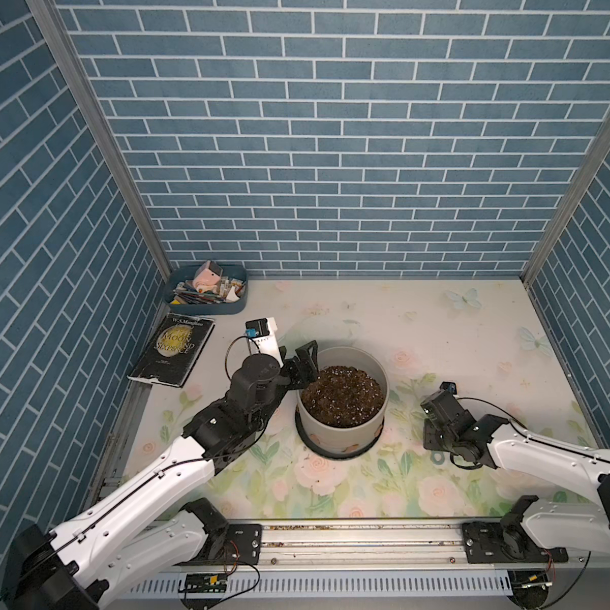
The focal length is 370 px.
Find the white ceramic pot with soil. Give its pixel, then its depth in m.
(345, 411), 0.827 m
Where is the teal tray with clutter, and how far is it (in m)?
(208, 286), 1.130 m
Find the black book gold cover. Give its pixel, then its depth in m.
(173, 348), 1.035 m
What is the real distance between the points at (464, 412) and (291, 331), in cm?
56.0
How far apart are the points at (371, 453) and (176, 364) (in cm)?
56.1
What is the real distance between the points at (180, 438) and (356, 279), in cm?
86.0
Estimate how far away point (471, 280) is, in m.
1.292
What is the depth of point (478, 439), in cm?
62.5
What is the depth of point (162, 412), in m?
0.937
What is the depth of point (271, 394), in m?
0.563
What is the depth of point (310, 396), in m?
0.855
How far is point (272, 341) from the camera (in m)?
0.656
